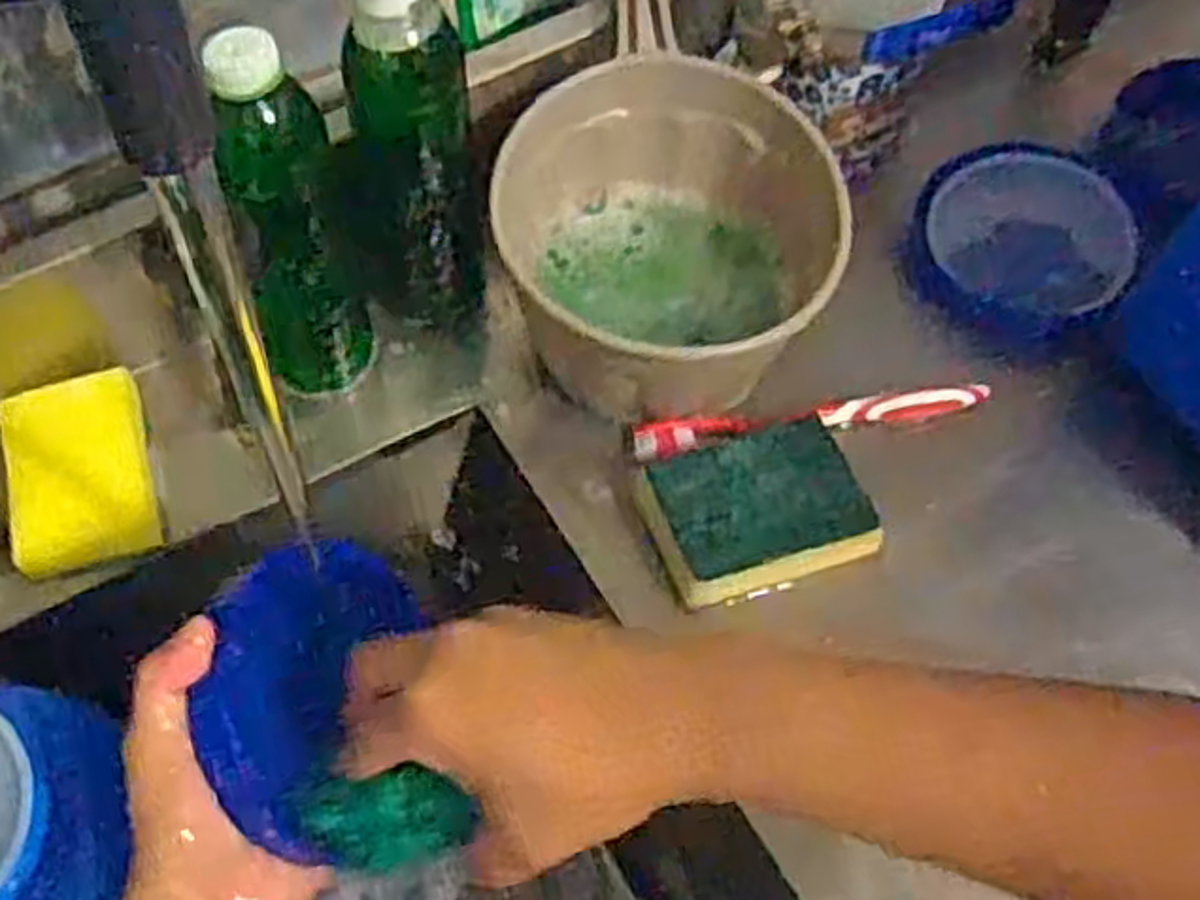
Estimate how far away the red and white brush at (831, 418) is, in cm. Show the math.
Edges: (630, 445), (989, 397)
Real span across the line of sight ~ 19.2 cm
Span in pixels = sqrt((989 - 630)**2 + (445 - 397)**2) = 362 px
Focal length ~ 1190 px
Distance = focal length * real span / span in pixels = 1190 * 19.2 / 362 = 63.1 cm
